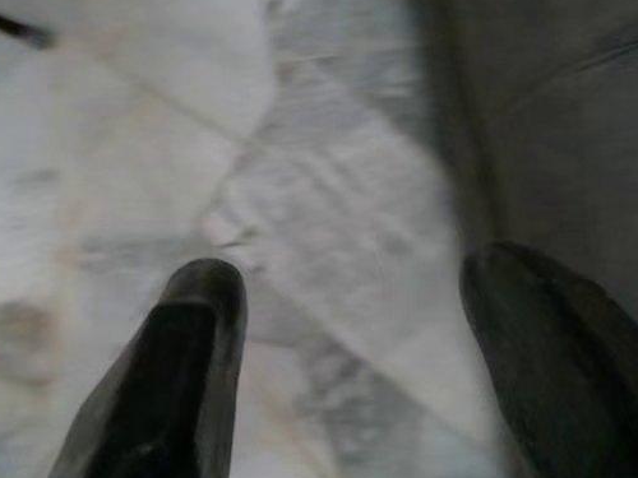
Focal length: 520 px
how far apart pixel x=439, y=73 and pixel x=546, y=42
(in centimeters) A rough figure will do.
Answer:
As the crow flies, pixel x=439, y=73 to pixel x=546, y=42 is 32 cm.
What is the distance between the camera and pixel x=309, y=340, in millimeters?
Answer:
Along the camera's viewing axis, pixel x=309, y=340 is 669 mm out.
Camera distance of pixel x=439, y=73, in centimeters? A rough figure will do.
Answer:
The distance between the lens and pixel x=439, y=73 is 72 cm.
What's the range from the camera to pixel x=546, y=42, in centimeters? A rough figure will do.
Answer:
Pixel x=546, y=42 appears at a camera distance of 41 cm.
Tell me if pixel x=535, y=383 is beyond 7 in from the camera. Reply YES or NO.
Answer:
NO
